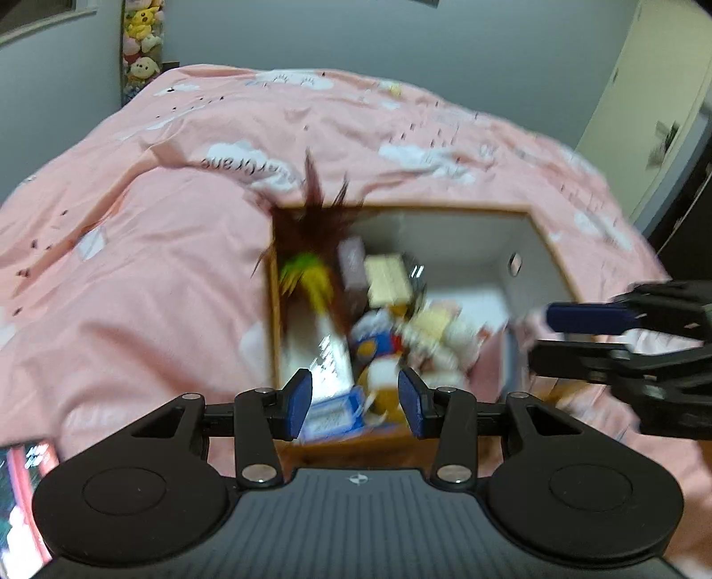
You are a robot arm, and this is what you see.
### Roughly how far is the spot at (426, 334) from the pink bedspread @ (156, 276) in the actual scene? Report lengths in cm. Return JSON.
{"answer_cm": 24.3}

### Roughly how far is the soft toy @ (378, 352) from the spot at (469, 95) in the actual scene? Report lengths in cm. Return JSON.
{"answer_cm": 217.4}

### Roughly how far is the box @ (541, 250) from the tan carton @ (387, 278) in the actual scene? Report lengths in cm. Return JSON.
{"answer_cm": 18.5}

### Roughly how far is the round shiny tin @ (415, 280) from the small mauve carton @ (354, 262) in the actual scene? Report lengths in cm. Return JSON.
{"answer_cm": 7.0}

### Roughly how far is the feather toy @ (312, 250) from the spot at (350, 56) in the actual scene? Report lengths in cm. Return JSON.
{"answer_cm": 190.2}

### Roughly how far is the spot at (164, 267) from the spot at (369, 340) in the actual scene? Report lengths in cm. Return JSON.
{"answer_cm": 19.1}

